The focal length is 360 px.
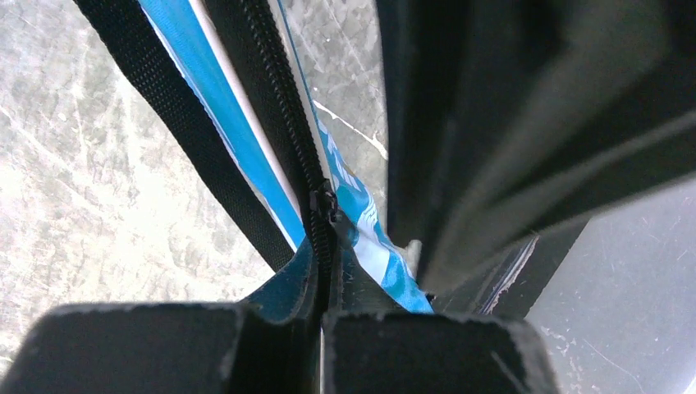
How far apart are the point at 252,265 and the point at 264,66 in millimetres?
229

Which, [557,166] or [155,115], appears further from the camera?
[155,115]

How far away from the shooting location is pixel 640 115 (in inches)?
2.47

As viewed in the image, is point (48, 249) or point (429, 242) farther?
point (48, 249)

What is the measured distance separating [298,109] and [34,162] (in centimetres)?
23.5

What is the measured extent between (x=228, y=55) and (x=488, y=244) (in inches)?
3.06

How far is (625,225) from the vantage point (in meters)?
0.401

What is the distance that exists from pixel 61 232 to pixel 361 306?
0.260 metres

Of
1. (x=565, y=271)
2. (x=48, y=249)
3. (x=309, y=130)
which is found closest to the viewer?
(x=309, y=130)

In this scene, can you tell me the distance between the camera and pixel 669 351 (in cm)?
49.0

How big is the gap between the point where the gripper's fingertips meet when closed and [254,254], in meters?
0.156

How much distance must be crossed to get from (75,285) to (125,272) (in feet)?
0.110

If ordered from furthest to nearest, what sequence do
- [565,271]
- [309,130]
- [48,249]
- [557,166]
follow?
[565,271] → [48,249] → [309,130] → [557,166]

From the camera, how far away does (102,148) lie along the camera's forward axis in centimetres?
23.7

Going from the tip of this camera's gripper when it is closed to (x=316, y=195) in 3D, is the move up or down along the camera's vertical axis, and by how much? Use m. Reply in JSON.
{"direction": "up", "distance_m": 0.018}

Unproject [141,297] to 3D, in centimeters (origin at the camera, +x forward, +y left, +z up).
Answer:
(26.8, 15.7, -7.5)

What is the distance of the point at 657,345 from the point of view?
477 millimetres

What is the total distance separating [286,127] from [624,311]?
1.729ft

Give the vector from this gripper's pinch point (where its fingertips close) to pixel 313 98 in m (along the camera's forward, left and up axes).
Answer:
(0.120, 0.019, 0.094)

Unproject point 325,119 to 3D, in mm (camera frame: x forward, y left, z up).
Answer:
(276, 17, 62)

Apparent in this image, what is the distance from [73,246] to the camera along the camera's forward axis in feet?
0.808

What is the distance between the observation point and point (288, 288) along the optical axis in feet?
0.288

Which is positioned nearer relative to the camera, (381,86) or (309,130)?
(309,130)

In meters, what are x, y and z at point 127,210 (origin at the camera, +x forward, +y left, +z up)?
(0.251, 0.157, -0.008)

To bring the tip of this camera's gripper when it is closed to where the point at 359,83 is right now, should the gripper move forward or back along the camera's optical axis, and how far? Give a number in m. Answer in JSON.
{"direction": "forward", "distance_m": 0.128}

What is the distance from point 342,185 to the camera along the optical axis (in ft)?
0.519

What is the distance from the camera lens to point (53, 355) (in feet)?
0.102
